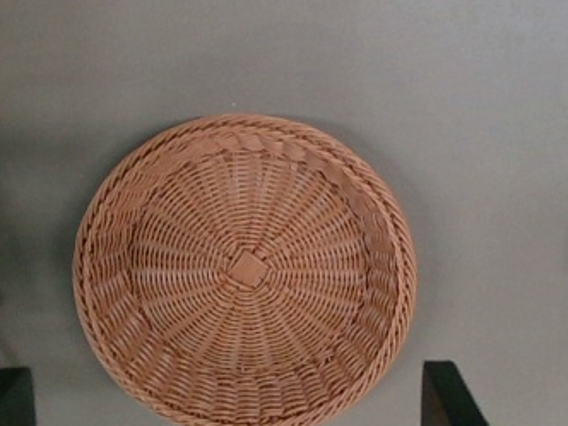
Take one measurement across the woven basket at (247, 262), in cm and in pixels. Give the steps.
Physical size ~ 29.0 cm
Opposite edges: (74, 276), (414, 276)
Size in the image = 414 - 74 = 340 px
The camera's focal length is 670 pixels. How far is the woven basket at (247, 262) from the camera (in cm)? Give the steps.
Distance = focal length * physical size / size in the image = 670 * 29.0 / 340 = 57.1 cm
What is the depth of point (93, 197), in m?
0.605
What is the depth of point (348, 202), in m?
0.591
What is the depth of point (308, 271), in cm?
60.8
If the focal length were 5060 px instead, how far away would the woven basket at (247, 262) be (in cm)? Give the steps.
Distance = focal length * physical size / size in the image = 5060 * 29.0 / 340 = 431.6 cm
